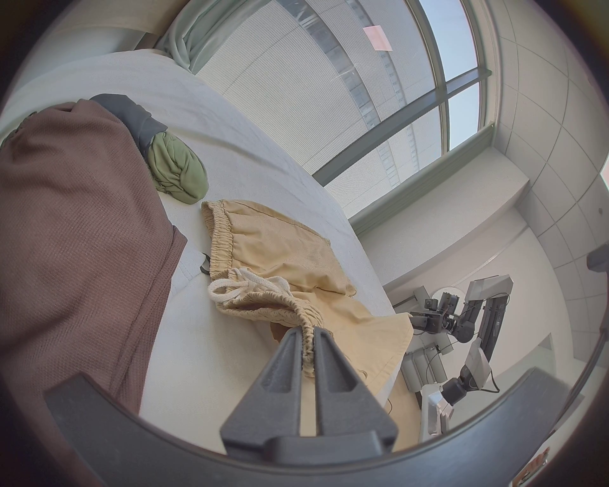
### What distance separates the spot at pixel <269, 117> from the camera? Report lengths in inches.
Close to 39.2 in.

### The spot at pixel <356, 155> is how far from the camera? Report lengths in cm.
It's roughly 133.9 cm from the lens.

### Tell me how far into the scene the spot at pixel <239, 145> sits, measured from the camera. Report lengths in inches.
Around 17.9 in.

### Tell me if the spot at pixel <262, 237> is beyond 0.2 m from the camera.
Yes.

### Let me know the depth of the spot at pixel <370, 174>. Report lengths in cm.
Somewhere near 162.8 cm.

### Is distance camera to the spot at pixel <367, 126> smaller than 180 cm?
Yes.

